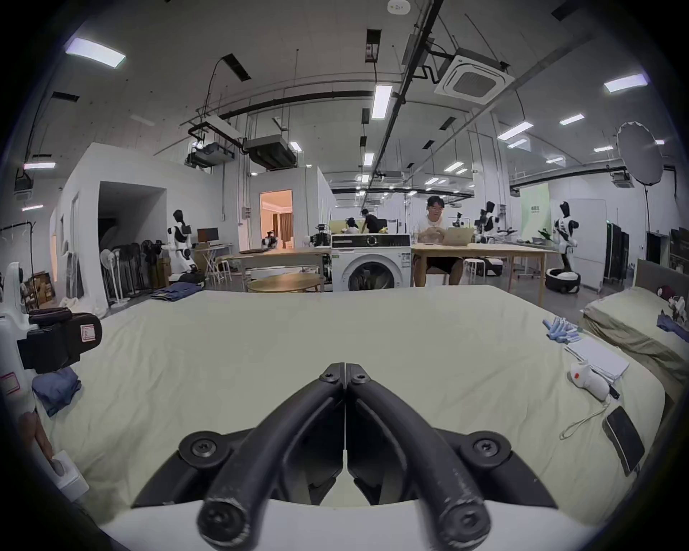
Now determine: the point at (x=338, y=252) or the point at (x=224, y=177), which is farther from the camera? Tell me briefly. Answer: The point at (x=224, y=177) lies farther out.
am i right that the point at (x=263, y=240) is further from camera than the point at (x=209, y=333) Answer: Yes.
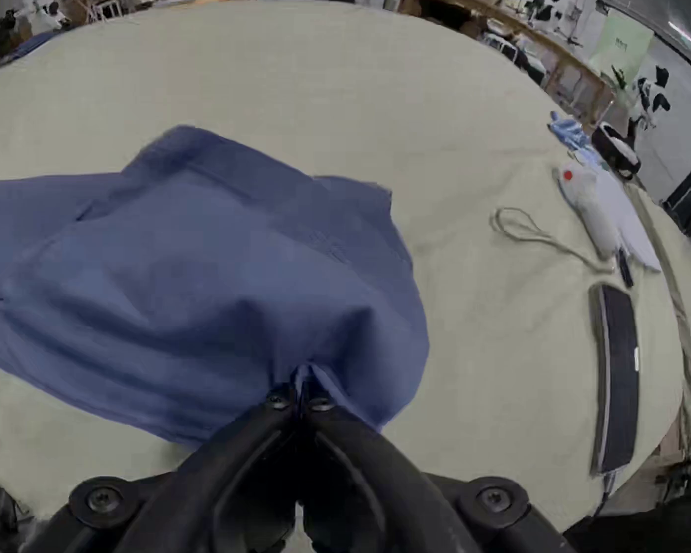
Now determine: the point at (x=205, y=105) or the point at (x=348, y=34), which is farther from the camera? Tell me briefly. Answer: The point at (x=348, y=34) lies farther out.
am i right that the point at (x=135, y=329) is further from camera than the point at (x=287, y=192) Answer: No.
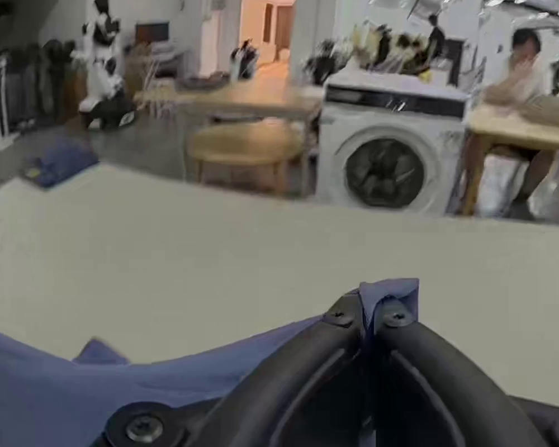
Now determine: the point at (x=188, y=279) or the point at (x=274, y=136), which is farther from the camera? Tell me briefly. Answer: The point at (x=274, y=136) lies farther out.
am i right that the point at (x=289, y=3) is further from camera than the point at (x=338, y=183) Answer: Yes.
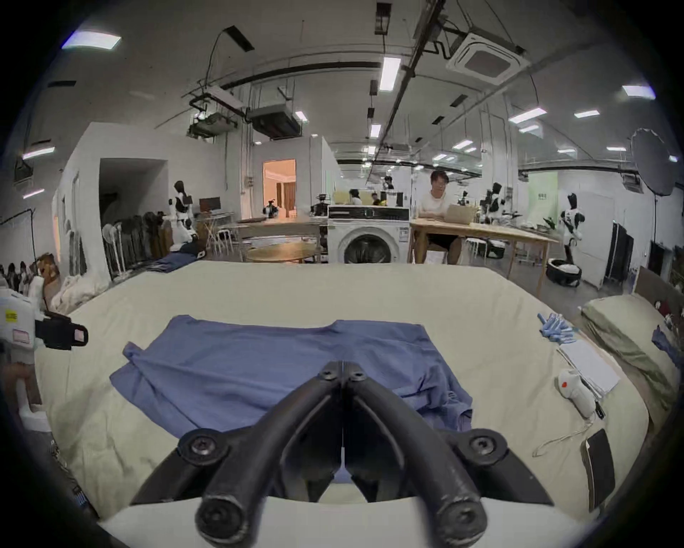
Now determine: the point at (x=264, y=117) or the point at (x=242, y=241), which is farther from the camera? Tell me briefly. Answer: The point at (x=264, y=117) lies farther out.
am i right that the point at (x=167, y=315) is further from camera than the point at (x=402, y=151) Answer: No.
